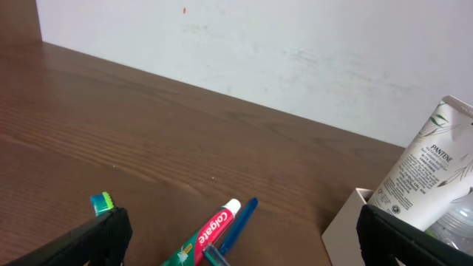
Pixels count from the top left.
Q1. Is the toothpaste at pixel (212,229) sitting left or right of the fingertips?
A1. left

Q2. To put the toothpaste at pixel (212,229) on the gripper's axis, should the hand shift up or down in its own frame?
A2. down

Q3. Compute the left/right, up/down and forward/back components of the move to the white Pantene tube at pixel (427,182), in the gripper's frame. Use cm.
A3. right: 16.2 cm, down: 5.4 cm, forward: 9.4 cm

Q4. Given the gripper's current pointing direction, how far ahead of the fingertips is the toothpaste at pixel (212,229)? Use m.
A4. 0.118 m

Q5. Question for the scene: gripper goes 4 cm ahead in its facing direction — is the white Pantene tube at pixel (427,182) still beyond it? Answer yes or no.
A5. yes

